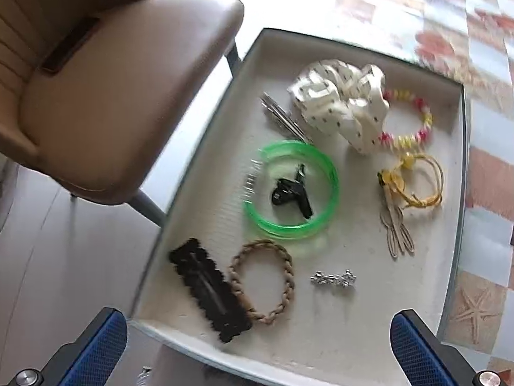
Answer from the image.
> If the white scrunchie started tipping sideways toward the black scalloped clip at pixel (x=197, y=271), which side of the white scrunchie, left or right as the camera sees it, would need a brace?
left
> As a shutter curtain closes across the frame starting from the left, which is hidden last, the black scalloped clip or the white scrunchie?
the white scrunchie
